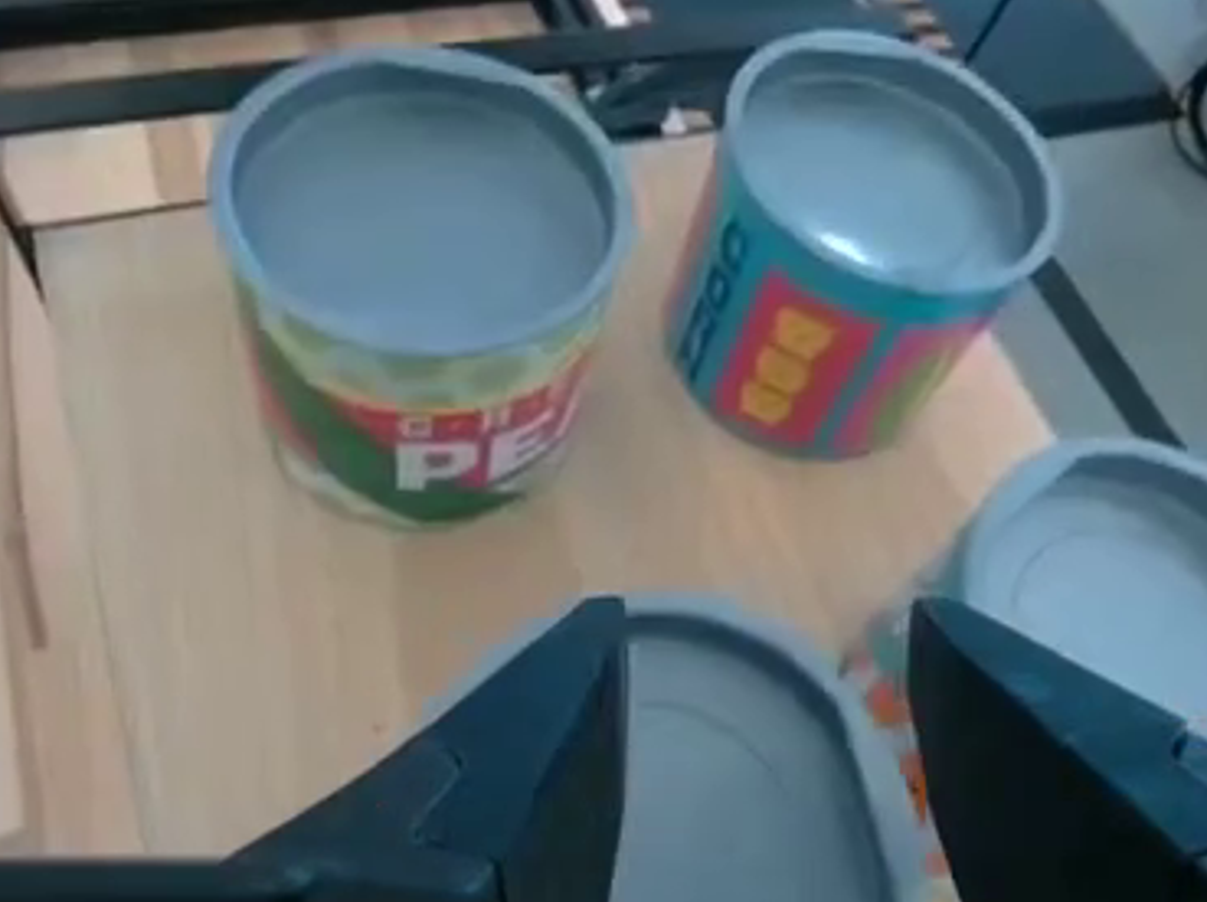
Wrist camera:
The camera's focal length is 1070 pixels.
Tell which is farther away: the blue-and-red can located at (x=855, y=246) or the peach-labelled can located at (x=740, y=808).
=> the blue-and-red can
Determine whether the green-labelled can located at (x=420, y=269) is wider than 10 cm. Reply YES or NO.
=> NO
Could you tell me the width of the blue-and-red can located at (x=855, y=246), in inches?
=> 2.3 in
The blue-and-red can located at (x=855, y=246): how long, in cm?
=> 8.4 cm
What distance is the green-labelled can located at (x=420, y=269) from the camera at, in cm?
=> 16.9 cm
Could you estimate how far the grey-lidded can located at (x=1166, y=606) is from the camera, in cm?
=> 16.5 cm
